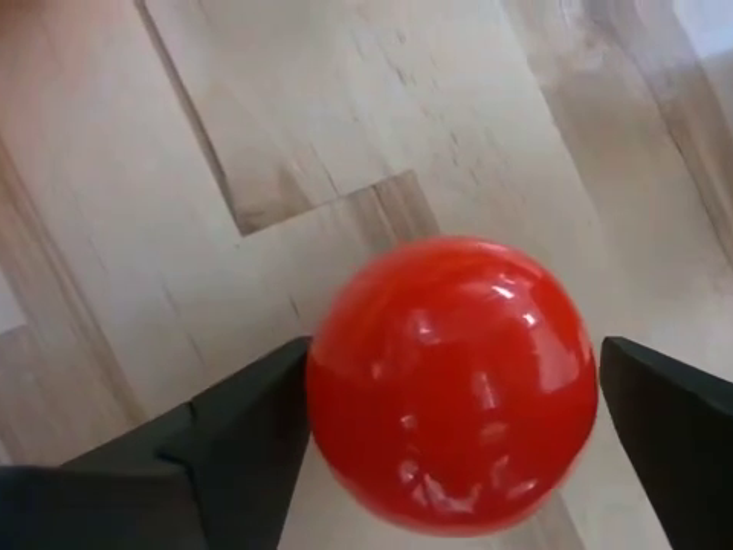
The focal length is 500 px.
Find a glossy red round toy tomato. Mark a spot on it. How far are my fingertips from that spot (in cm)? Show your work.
Where the fingertips would meet: at (474, 358), depth ~ 10.9 cm
Glossy red round toy tomato: at (454, 391), depth ~ 8.2 cm
Ahead = object depth - fingertip depth = 8.2 - 10.9 = -2.7 cm
Right of the fingertips ~ -0.6 cm
Down from the fingertips ~ 0.1 cm
Total distance = sqrt(ahead**2 + right**2 + down**2) = sqrt((-2.7)**2 + (-0.6)**2 + 0.1**2) = 2.8 cm
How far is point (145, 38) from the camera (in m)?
0.11
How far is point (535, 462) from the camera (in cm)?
8.4
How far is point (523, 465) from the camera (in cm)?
8.4
